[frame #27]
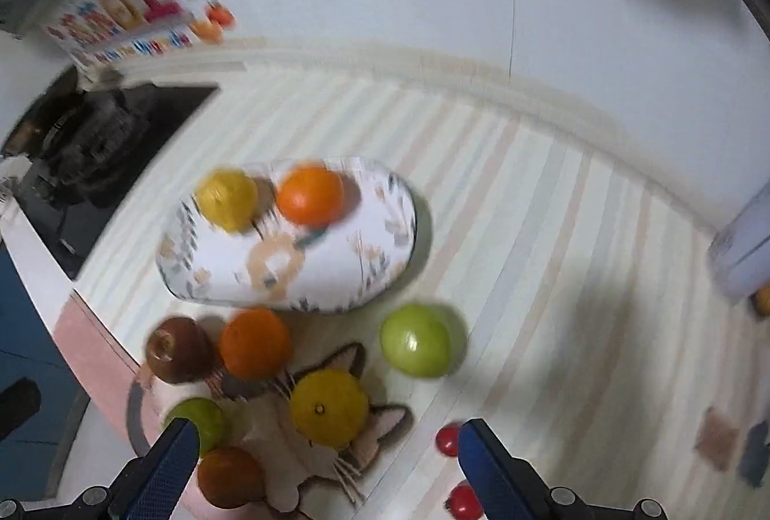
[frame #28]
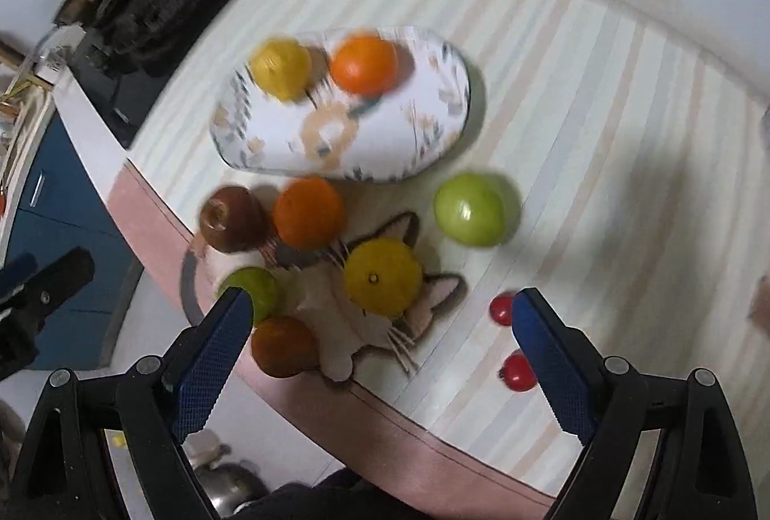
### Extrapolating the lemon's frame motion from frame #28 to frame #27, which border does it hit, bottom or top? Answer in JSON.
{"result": "bottom"}

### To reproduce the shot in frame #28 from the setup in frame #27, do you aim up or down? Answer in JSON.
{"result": "down"}

